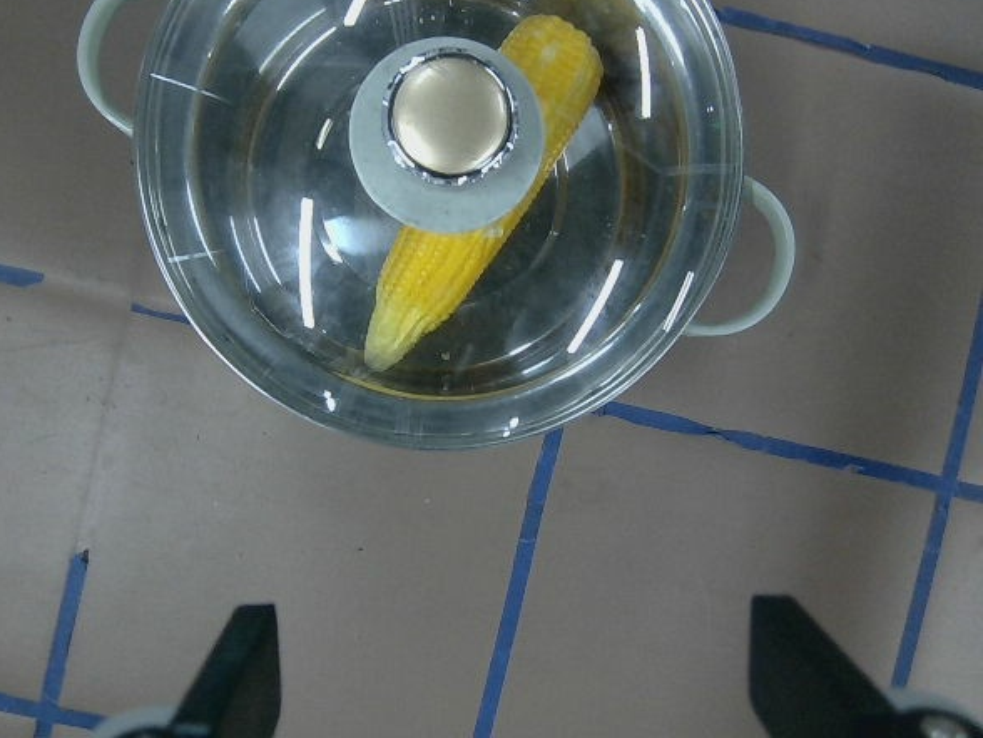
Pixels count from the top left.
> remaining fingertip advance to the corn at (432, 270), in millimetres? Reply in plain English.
In the gripper's forward direction, the gap from the tips to the corn at (432, 270) measures 187 millimetres.
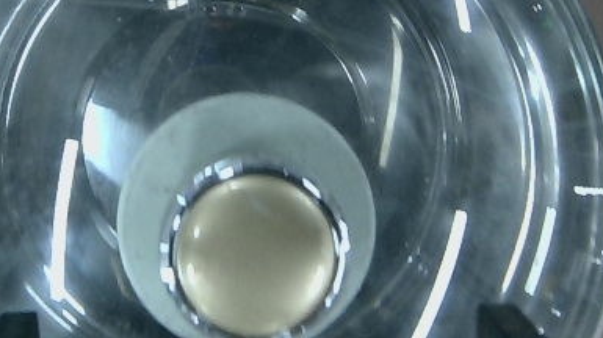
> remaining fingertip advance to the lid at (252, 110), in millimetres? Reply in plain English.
In the gripper's forward direction, the gap from the tips to the lid at (252, 110) measures 27 millimetres.
